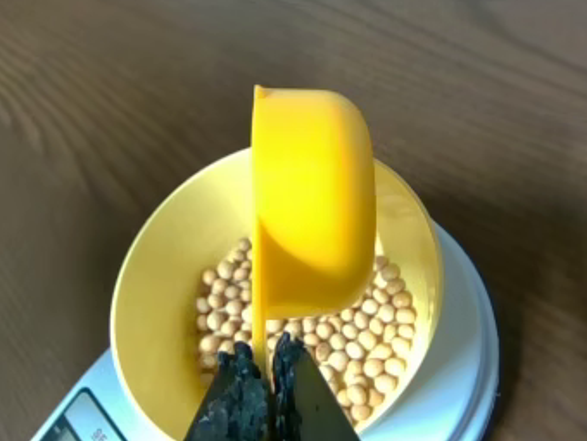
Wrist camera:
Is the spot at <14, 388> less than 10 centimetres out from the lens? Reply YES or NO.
NO.
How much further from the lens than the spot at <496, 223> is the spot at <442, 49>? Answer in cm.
6.9
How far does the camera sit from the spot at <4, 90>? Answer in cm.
47.5
